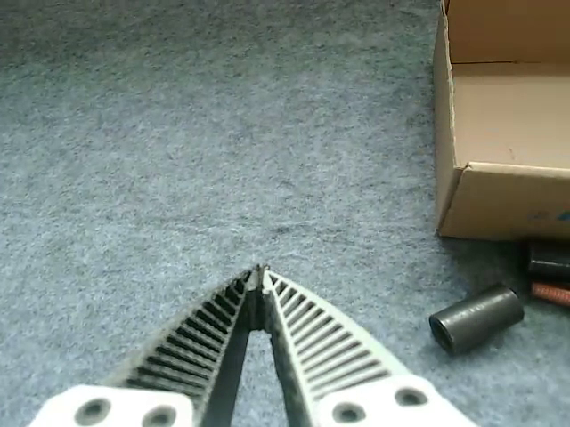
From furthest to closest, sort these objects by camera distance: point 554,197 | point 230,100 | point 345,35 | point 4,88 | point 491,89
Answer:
point 4,88 → point 345,35 → point 230,100 → point 491,89 → point 554,197

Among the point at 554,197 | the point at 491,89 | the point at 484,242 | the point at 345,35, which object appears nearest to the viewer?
the point at 554,197

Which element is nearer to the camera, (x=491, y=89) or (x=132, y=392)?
(x=132, y=392)

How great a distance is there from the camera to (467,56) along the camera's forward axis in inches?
10.68

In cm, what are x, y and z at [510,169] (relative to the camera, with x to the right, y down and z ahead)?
(8.8, -1.7, 15.7)

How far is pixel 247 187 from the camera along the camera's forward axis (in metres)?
0.245

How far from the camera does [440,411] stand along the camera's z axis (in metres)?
0.070

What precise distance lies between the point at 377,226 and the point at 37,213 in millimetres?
212

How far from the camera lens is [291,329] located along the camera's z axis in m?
0.101

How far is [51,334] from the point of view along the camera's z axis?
20.7 cm

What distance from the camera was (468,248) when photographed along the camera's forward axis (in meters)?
0.200

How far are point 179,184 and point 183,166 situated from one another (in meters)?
0.015

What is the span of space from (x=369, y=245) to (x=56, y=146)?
0.237 m

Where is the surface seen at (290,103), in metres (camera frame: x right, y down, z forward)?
(0.004, -0.078, 0.285)

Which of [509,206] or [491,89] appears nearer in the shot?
[509,206]

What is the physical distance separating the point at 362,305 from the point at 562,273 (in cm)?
8.7

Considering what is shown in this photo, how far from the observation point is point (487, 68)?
0.269m

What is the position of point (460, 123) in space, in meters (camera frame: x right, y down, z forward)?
(0.106, -0.055, 0.245)

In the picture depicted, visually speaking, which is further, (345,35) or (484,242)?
(345,35)

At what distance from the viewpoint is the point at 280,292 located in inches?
4.74

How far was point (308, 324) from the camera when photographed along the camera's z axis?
10.2 centimetres

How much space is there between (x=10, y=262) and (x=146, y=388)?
8.14 inches

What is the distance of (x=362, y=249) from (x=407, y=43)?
185mm
